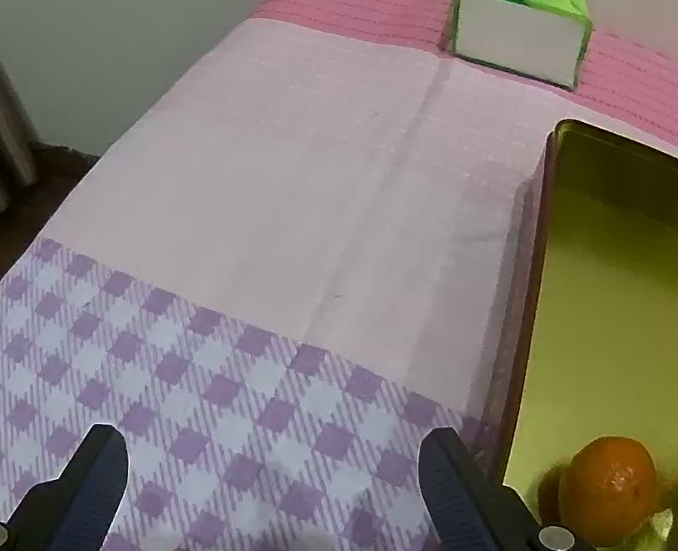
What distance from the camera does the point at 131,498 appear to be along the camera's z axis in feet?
0.579

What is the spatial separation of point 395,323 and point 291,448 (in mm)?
70

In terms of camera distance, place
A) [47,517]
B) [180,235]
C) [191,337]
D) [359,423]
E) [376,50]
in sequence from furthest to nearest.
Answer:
1. [376,50]
2. [180,235]
3. [191,337]
4. [359,423]
5. [47,517]

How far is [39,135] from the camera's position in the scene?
92.1cm

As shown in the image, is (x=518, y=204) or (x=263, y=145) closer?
(x=518, y=204)

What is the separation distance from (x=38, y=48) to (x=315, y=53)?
2.110ft

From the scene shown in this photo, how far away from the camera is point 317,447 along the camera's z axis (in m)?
0.190

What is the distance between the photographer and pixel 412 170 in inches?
10.87

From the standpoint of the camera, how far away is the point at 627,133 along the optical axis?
31.3 centimetres

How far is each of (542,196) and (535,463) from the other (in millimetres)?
110

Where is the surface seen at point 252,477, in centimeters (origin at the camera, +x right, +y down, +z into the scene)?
(-3.1, 7.7, 18.3)

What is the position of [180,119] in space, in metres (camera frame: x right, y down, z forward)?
(-0.098, -0.100, 0.303)

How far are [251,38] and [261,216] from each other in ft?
0.613

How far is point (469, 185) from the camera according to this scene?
0.892 ft

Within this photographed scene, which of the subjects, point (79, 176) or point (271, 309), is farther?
point (79, 176)

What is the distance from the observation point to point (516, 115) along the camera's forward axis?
1.023ft

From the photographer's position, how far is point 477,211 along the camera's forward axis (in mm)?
261

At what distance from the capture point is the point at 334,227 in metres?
0.252

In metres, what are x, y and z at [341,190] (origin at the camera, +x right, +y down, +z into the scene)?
(0.002, -0.045, 0.267)

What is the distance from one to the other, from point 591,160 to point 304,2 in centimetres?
27.6

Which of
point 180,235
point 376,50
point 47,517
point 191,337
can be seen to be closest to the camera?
point 47,517

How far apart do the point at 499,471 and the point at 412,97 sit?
9.63 inches

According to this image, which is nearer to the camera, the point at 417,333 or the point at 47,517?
the point at 47,517
